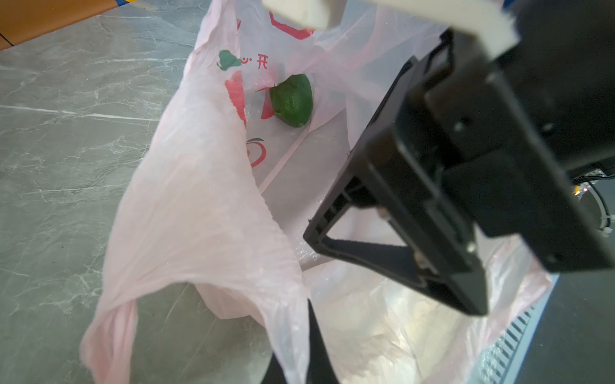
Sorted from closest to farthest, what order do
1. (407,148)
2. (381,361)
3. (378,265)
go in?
(407,148)
(378,265)
(381,361)

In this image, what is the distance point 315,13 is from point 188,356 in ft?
0.96

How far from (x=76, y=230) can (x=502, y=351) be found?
0.52 metres

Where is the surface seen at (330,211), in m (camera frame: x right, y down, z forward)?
(0.013, 0.009, 0.090)

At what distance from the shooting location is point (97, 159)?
1.013 ft

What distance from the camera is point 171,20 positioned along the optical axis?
0.44m

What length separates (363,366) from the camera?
0.746ft

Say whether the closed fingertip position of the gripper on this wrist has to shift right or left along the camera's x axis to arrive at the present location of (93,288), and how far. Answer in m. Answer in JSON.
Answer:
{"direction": "left", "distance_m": 0.234}

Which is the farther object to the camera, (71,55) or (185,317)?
(71,55)

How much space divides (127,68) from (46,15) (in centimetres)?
22.7

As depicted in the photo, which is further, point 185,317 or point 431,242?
point 185,317

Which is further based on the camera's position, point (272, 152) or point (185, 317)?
point (272, 152)

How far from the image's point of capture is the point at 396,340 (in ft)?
0.78

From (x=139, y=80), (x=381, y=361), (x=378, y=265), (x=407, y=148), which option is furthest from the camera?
(x=139, y=80)

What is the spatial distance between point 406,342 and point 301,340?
23.4cm

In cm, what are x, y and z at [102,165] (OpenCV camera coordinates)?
(-27.9, -2.9, 30.5)

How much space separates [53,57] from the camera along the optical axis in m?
0.39

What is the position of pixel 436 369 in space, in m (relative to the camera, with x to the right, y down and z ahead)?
(0.145, 0.181, 0.229)

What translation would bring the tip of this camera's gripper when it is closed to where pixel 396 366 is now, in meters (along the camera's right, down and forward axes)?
(0.103, 0.126, 0.134)

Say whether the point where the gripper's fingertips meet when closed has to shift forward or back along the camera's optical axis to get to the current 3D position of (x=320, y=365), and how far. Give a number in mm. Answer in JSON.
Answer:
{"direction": "back", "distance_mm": 33}

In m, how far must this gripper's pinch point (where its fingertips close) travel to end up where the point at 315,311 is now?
0.17

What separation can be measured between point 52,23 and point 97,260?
0.50 meters

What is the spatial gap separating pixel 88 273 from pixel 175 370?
5.82 inches

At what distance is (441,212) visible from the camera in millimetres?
61

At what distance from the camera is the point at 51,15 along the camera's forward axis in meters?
0.43

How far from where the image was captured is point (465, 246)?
0.06 metres

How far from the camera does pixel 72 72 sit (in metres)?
0.37
